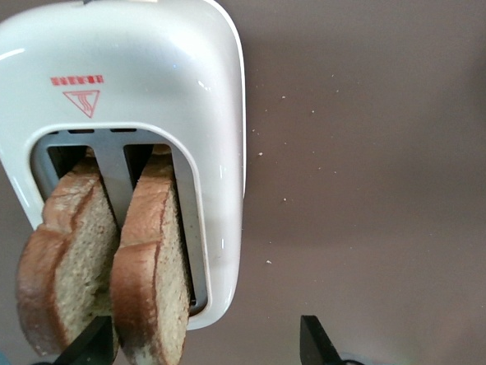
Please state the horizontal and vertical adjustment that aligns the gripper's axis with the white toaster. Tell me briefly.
Approximately 1.5 in left and 4.7 in up.
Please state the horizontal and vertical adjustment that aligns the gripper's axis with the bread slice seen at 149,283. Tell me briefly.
Approximately 0.9 in left and 1.2 in up.
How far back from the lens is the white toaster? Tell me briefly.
Around 5.5 in.
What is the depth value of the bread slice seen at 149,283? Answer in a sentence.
I'd say 5.3 in.
